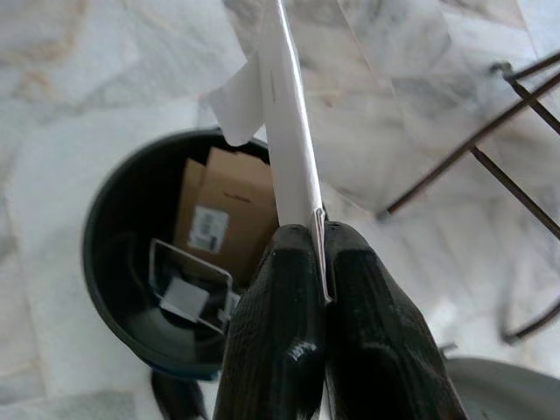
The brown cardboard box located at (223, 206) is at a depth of 51.5 centimetres.
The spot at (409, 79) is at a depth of 93.4 centimetres.
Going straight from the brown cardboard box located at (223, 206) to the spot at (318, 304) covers 46.3 centimetres.
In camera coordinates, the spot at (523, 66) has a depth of 105.6 centimetres.
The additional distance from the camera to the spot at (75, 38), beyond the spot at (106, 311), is 39.5 centimetres.
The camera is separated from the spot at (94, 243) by 38.2 centimetres.
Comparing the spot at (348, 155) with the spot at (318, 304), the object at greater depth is the spot at (348, 155).
